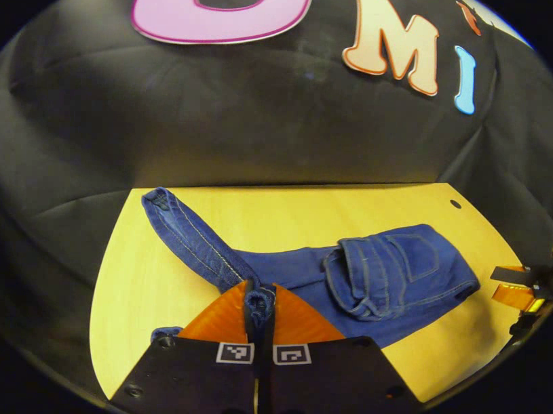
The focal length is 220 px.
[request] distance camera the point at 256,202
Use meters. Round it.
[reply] 0.45 meters
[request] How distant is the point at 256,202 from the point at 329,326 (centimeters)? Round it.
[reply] 37 centimeters
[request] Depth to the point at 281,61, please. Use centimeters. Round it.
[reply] 26 centimeters
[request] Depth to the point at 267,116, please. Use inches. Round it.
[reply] 13 inches
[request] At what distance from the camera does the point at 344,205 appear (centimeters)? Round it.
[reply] 49 centimeters
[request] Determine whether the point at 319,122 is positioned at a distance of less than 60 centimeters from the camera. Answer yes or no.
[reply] yes
